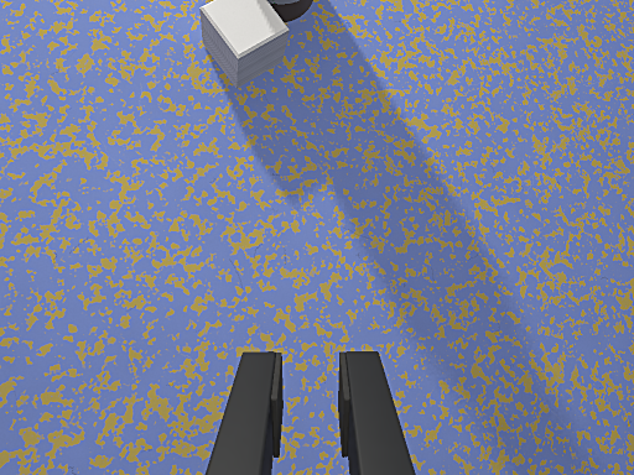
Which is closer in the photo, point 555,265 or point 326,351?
point 326,351

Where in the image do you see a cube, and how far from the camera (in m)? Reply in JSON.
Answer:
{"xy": [243, 37], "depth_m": 0.199}

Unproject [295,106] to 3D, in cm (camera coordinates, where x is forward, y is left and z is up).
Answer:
(22.9, 1.1, 6.7)

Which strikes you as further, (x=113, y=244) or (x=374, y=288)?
(x=374, y=288)

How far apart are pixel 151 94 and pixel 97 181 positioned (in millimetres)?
50

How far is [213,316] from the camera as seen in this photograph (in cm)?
20.3

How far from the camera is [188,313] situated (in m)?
0.201

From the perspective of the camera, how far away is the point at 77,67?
21.1cm

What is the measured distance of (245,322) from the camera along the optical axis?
0.675 feet

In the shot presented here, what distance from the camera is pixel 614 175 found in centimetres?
26.2

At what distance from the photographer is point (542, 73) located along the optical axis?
26.4cm

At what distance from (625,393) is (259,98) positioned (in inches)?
9.79

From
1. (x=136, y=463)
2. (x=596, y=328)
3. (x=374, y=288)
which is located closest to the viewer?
(x=136, y=463)

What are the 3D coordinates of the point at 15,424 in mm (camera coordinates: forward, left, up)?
(181, 122, -76)

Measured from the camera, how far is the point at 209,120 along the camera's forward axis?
219 millimetres

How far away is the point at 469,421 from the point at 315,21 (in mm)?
222

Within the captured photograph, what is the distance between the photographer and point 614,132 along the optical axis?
0.267 metres

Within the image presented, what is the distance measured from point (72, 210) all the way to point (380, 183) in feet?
0.482
